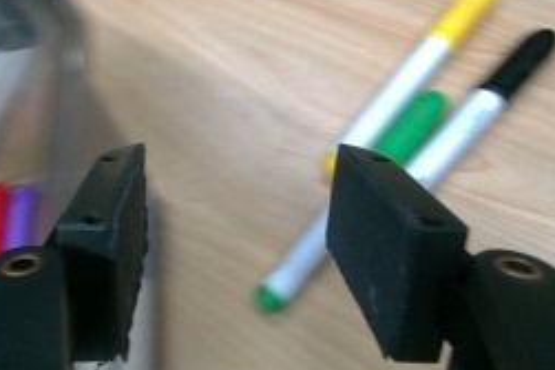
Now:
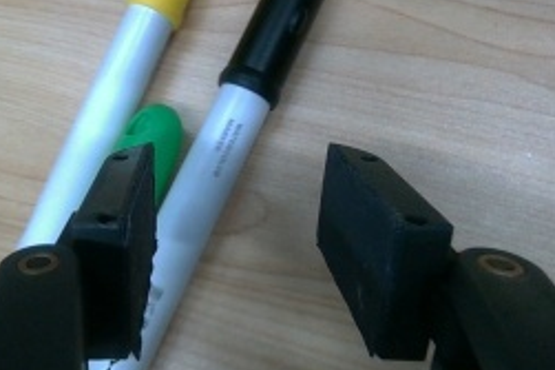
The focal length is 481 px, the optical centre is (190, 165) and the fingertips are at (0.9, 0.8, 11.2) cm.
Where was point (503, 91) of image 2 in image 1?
out of view
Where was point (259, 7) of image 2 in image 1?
[513, 55]
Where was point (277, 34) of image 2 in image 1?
[518, 71]
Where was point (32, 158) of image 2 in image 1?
[339, 106]
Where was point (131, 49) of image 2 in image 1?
[421, 61]
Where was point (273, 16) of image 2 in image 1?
[518, 61]
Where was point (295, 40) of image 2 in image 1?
[524, 78]
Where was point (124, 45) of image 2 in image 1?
[416, 58]
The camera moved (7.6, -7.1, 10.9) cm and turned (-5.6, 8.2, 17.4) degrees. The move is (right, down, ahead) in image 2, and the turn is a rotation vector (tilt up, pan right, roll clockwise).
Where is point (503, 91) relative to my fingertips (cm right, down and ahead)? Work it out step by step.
In image 1: out of view, so can't triangulate
Estimated depth: about 12.3 cm
Right of the camera = (x - centre x) * depth / focal length = (503 - 190) * 12.3 / 481 = 8.0 cm
Down from the camera = (y - centre y) * depth / focal length = (91 - 165) * 12.3 / 481 = -1.9 cm
Offset = (right, down, depth) - fingertips = (8.0, -1.9, 12.3) - (0.9, 0.8, 11.2) = (7.1, -2.7, 1.1) cm
Between the fingers? no
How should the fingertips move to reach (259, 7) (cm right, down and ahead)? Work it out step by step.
In image 1: (513, 55)
Lens distortion: small
With the camera's turn undone = (513, 55) rotated by (5.6, -8.2, -17.4) degrees = (380, -64)
Shift in x = 380 - 259 = 121 px
Pixels from centre = 380 - 190 = 190 px
Depth = (focal length * move right - pixels from centre * move ahead) / shift = (481 * 7.6 - 190 * 10.9) / 121 = (3655.6 - 2071) / 121 = 1584.6 / 121 = 13.1 cm
Right of the camera = (x - centre x) * depth / focal length = (259 - 190) * 13.1 / 481 = 1.9 cm
Down from the camera = (y - centre y) * depth / focal length = (7 - 165) * 13.1 / 481 = -4.3 cm
Offset = (right, down, depth) - fingertips = (1.9, -4.3, 13.1) - (0.9, 0.8, 11.2) = (1.0, -5.1, 1.9) cm
Between the fingers? no
